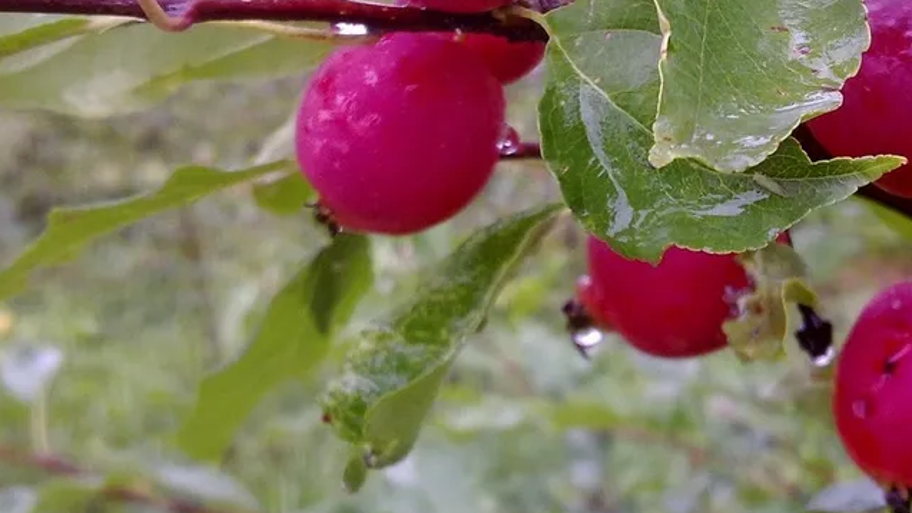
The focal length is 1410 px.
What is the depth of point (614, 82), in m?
0.151
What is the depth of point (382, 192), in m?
0.177
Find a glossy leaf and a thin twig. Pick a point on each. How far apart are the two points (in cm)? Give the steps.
Glossy leaf: pixel (623, 142), depth ≈ 14.9 cm
Thin twig: pixel (189, 10), depth ≈ 16.1 cm
Offset across the image ≈ 5.1 cm
Depth offset = 16.1 - 14.9 = 1.2 cm
Distance = sqrt(offset across the image^2 + depth offset^2) = sqrt(5.1^2 + 1.2^2) = 5.2 cm
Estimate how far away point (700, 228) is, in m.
0.141
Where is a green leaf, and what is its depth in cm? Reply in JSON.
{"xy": [733, 3], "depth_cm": 14.0}
